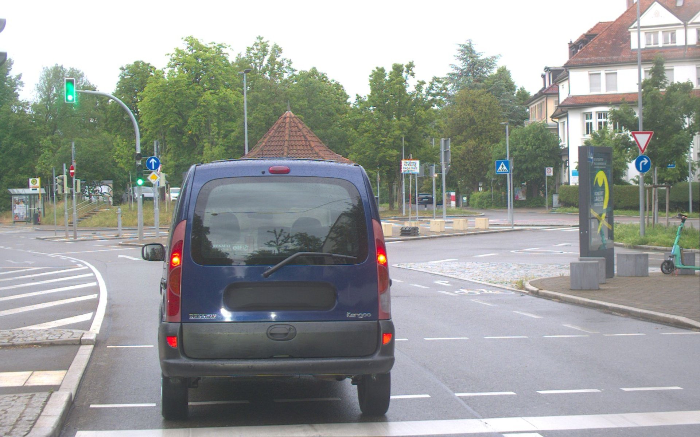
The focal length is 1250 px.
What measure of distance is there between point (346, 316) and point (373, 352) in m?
0.29

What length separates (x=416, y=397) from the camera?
9879 mm

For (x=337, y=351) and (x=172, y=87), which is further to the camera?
(x=172, y=87)

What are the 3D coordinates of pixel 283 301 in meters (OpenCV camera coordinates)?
(-0.42, 0.56, 8.01)

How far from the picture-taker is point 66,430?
8129 mm

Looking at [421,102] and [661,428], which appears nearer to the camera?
[661,428]

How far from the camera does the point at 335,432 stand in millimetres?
8343

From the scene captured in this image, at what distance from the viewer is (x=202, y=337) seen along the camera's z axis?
7997mm

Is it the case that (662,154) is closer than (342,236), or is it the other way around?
(342,236)

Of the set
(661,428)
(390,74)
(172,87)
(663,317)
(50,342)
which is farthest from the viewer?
(172,87)

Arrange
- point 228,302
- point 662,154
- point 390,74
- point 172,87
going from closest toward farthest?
1. point 228,302
2. point 662,154
3. point 390,74
4. point 172,87

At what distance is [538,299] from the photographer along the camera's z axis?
19.6m

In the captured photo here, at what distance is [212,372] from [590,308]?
432 inches

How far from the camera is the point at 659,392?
1008 cm

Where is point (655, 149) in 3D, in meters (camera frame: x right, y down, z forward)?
(9.99, -2.08, 40.48)

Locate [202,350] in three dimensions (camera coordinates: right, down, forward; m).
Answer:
(-0.93, 0.87, 7.95)

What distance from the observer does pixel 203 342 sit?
7970 millimetres

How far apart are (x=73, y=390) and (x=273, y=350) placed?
2.80 metres

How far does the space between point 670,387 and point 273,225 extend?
13.4 feet

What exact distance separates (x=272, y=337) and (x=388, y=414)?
1.01m

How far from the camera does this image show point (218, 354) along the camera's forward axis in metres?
7.93

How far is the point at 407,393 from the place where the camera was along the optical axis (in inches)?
390

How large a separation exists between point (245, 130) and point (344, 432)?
229 feet
